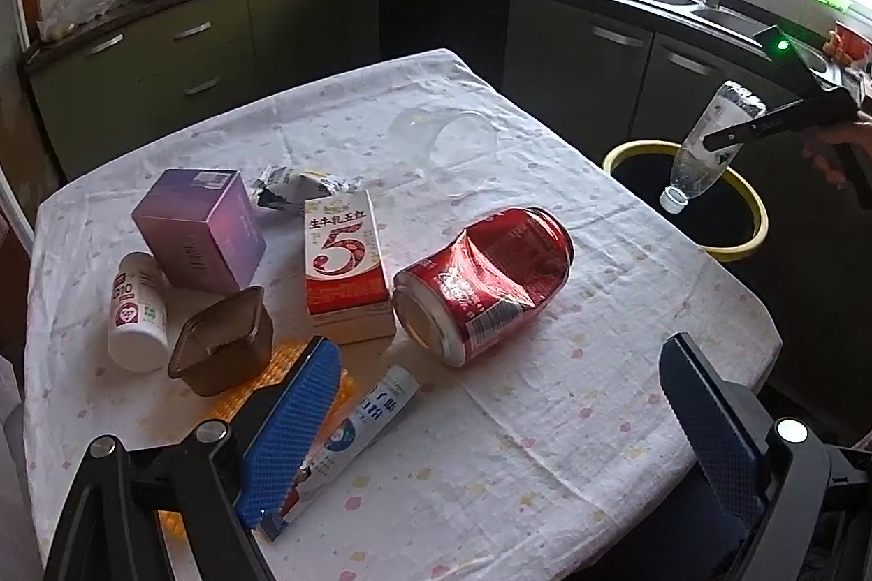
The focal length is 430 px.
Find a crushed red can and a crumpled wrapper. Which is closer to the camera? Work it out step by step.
Crushed red can: at (485, 281), depth ≈ 24.6 cm
Crumpled wrapper: at (293, 187), depth ≈ 33.0 cm
Comparison: 24.6 < 33.0
Answer: crushed red can
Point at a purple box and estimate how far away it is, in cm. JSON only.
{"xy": [202, 239], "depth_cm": 23.6}
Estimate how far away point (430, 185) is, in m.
0.395
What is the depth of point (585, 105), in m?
1.005
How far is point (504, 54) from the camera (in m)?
1.100
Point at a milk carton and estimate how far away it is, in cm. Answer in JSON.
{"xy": [346, 264], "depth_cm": 26.5}
